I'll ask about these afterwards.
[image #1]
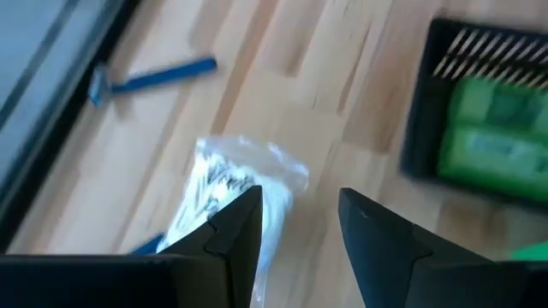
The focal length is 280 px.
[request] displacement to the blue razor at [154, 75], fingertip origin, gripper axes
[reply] 4.8 in to the left, 1.5 in up, 6.5 in forward
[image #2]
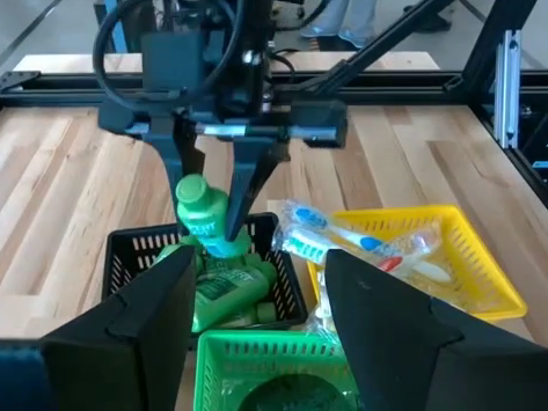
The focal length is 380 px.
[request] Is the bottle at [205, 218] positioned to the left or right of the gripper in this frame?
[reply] left
